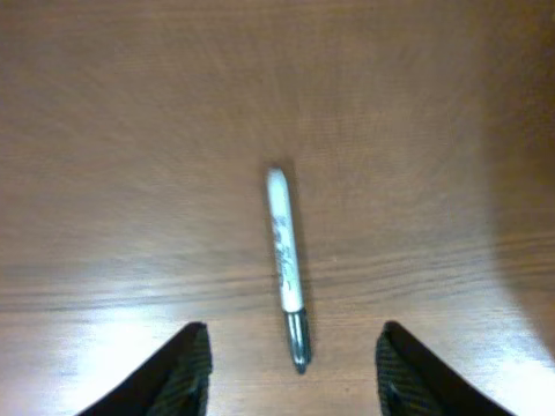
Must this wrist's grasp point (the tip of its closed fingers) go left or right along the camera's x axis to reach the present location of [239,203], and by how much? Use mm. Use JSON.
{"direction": "left", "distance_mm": 27}

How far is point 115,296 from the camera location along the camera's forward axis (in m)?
0.25

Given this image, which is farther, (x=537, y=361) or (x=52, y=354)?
(x=52, y=354)

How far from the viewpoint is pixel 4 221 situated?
0.793 ft

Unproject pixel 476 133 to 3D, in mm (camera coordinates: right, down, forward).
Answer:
(109, -41, 197)

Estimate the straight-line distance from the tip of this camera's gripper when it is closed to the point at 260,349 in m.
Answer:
0.17

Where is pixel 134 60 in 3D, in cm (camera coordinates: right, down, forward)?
(-7.5, -7.8, 20.4)

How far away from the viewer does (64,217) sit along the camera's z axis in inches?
9.32

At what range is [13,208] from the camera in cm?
23.8

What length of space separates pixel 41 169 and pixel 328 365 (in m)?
0.22

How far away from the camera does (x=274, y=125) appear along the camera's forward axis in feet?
0.68

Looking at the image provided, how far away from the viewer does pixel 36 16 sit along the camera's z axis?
0.20 meters

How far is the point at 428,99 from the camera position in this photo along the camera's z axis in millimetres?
194

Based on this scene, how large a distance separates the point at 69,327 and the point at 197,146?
158 mm

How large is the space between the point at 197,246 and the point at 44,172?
9.9 cm

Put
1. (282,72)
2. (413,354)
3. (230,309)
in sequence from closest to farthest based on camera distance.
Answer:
1. (413,354)
2. (282,72)
3. (230,309)

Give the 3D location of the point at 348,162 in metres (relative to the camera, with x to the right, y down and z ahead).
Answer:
(0.040, -0.026, 0.209)

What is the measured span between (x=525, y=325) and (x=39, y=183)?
314 mm

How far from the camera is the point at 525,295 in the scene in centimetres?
22.3

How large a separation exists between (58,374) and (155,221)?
0.481ft

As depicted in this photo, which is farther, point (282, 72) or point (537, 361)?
point (537, 361)

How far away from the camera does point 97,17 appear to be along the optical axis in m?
0.20

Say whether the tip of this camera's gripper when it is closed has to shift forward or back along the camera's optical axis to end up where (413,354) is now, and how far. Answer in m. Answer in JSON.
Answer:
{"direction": "back", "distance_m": 0.024}

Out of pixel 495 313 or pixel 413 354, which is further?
pixel 495 313

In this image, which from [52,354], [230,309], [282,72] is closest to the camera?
[282,72]

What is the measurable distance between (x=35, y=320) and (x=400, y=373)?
0.27 meters

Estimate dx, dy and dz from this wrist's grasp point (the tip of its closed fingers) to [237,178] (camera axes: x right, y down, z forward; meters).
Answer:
(-0.028, -0.051, 0.123)
